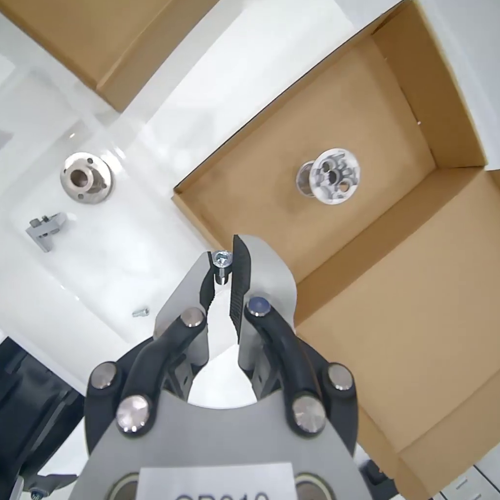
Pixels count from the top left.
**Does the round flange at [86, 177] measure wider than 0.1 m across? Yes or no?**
no

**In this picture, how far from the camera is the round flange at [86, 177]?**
roughly 0.266 m

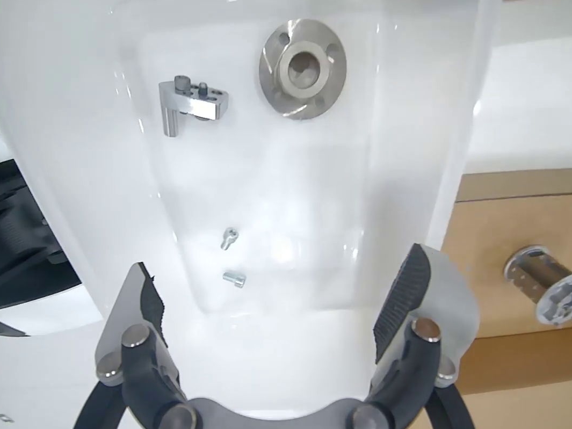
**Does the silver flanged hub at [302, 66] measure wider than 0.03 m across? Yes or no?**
yes

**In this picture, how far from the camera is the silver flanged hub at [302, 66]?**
roughly 0.164 m

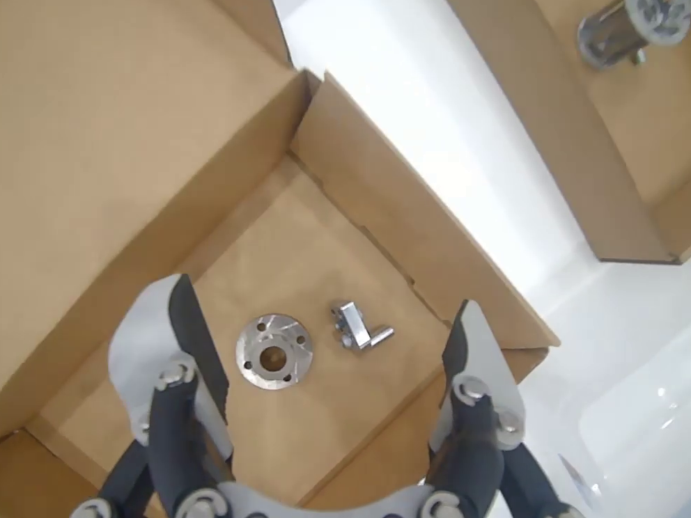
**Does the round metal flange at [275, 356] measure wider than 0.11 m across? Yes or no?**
no

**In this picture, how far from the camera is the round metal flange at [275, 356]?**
roughly 0.251 m

